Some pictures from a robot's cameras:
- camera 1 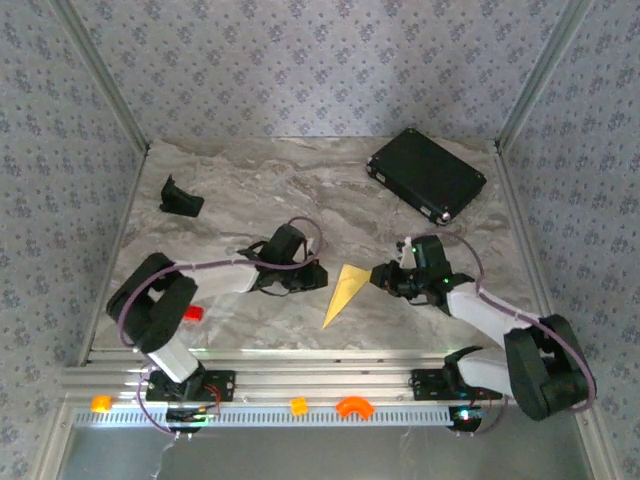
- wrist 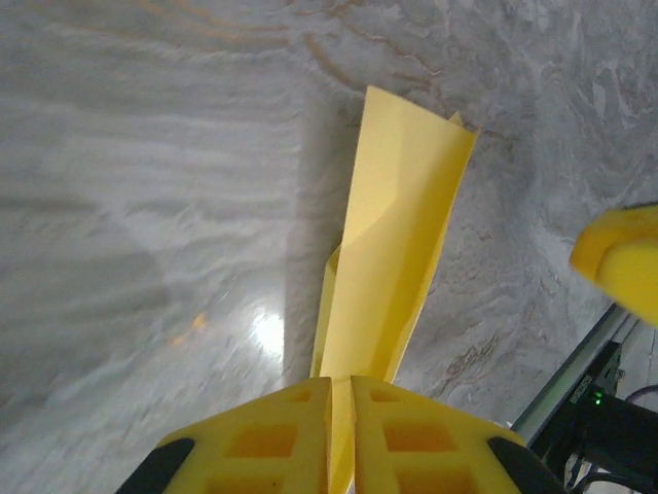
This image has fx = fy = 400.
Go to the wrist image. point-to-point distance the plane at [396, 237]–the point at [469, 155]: 5.7 cm
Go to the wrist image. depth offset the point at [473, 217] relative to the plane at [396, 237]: 4.2 cm
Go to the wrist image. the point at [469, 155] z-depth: 17.8 cm
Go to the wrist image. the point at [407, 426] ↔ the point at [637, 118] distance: 41.2 cm
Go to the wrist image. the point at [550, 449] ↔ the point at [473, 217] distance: 23.4 cm
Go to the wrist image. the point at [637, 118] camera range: 35.6 cm
